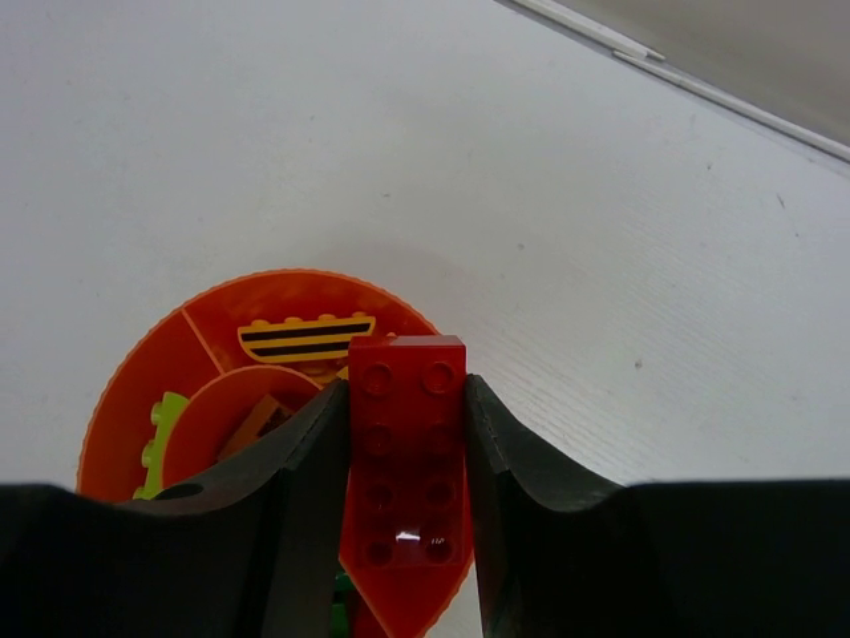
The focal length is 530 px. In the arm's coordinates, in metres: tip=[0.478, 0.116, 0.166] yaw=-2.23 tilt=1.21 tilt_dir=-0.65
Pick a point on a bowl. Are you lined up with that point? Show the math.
Bowl: at (214, 310)
Spot straight below the gripper: (409, 390)
Gap right in the picture ~ -0.079 m
Gap up in the picture ~ 0.041 m
Picture right, in the arm's axes = (cos(yaw), sin(yaw)) = (cos(-2.23), sin(-2.23)) = (-0.612, -0.790)
Picture up, in the arm's axes = (-sin(yaw), cos(yaw)) = (0.790, -0.612)
Move = gap right * picture right + gap up * picture up = -0.079 * (-0.612, -0.790) + 0.041 * (0.790, -0.612) = (0.081, 0.037) m
Goal = tip + move = (0.478, 0.116) + (0.081, 0.037) = (0.559, 0.153) m
Length of the move = sqrt(0.081**2 + 0.037**2) = 0.089 m
Lined up (within 0.02 m)? 0.089 >= 0.02, so no
